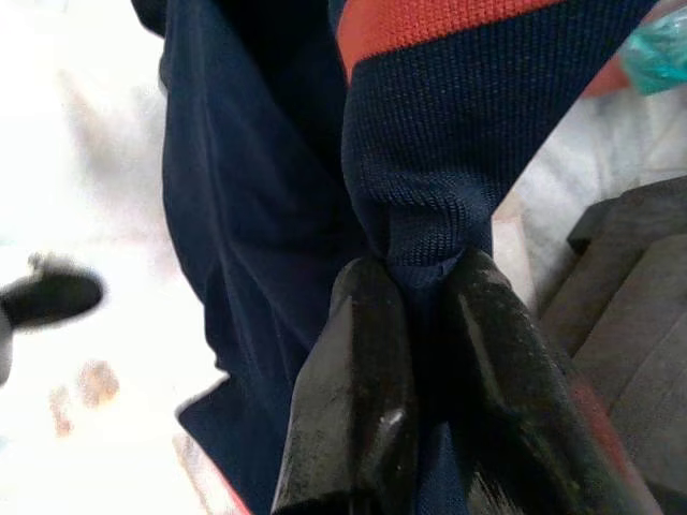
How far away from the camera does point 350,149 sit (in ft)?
0.256

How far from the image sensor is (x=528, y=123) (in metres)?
0.067

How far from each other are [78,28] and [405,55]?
70.4 centimetres

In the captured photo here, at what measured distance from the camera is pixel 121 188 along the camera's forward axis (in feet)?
1.934

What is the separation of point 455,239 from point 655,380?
575mm

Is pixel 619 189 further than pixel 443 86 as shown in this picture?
Yes

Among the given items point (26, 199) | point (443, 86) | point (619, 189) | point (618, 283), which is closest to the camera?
point (443, 86)

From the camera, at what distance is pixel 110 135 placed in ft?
1.912

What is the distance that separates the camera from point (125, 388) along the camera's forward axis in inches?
23.61

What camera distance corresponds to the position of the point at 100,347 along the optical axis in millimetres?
584

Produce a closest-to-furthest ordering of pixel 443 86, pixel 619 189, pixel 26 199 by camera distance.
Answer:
pixel 443 86
pixel 26 199
pixel 619 189

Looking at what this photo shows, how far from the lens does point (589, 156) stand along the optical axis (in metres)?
0.900

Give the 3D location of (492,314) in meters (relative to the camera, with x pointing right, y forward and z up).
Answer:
(0.022, 0.064, -0.010)

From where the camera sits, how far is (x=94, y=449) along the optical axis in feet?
1.932

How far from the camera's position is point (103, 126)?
58.0cm

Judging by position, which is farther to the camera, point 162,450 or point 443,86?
point 162,450

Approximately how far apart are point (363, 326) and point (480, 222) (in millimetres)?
29

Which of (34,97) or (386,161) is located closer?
(386,161)

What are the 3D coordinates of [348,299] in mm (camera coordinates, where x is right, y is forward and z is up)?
(0, 70, -8)

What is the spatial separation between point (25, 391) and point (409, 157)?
2.213ft

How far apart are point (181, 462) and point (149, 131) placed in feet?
1.621

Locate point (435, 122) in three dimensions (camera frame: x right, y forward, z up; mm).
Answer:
(14, 68, 20)

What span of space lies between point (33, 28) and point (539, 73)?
2.381 feet
